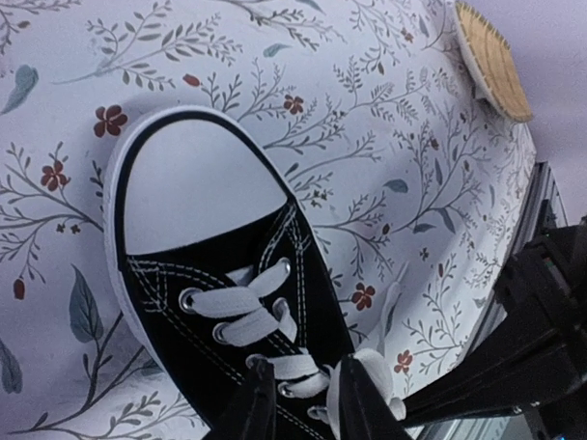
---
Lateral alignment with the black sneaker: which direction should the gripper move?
Left

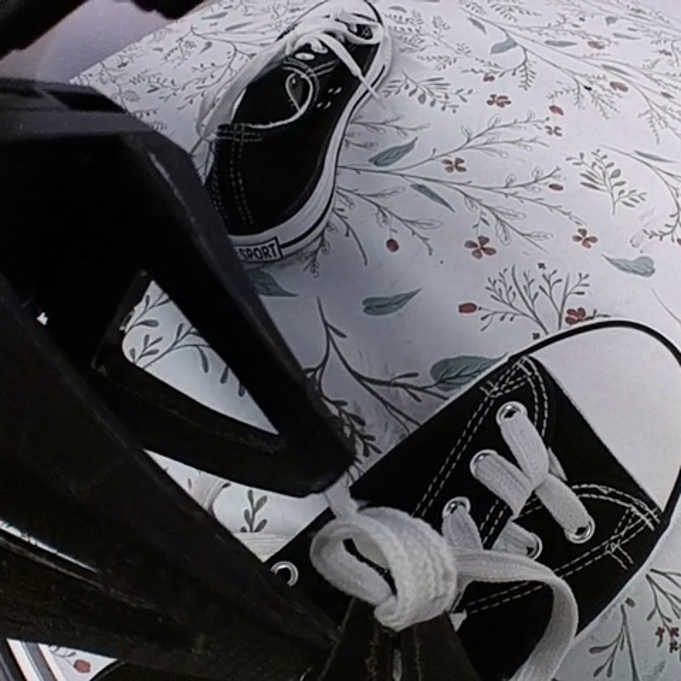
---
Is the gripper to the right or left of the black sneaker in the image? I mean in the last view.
Left

